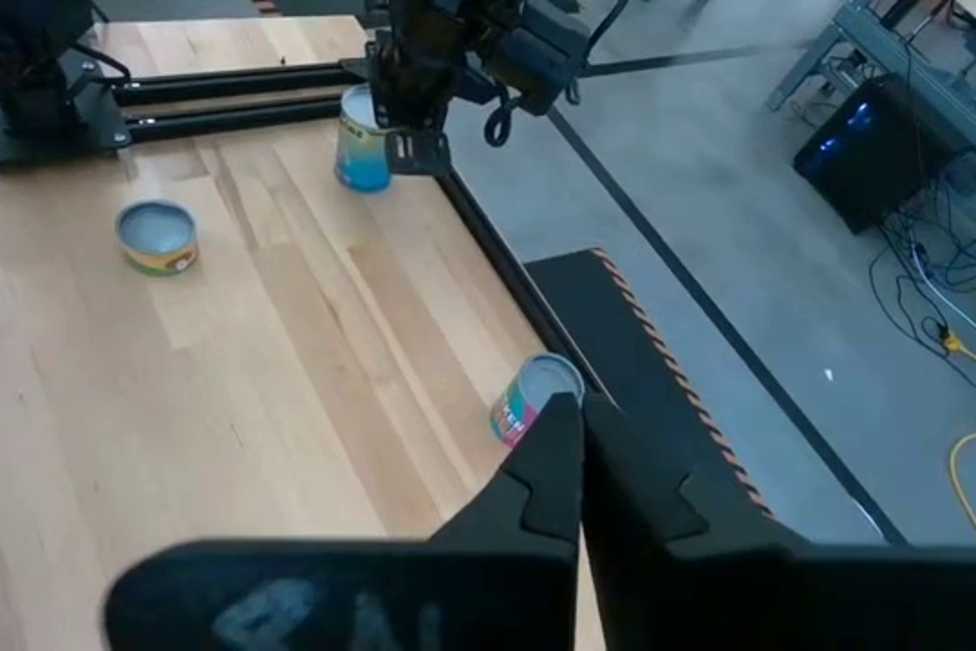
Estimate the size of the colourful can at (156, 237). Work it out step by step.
Physical size ≈ 7.0 cm
Endpoints: (156, 201), (156, 275)
Apparent size = 275 − 201 = 74 px
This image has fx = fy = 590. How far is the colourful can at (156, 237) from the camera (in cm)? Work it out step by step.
Distance from the camera = focal length × physical size / apparent size = 590 × 7.0 / 74 = 55.8 cm
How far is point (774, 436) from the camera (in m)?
1.86
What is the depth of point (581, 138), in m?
2.33
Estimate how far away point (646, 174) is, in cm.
234.9
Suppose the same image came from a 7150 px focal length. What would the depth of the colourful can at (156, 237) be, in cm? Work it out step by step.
Distance from the camera = focal length × physical size / apparent size = 7150 × 7.0 / 74 = 676.4 cm
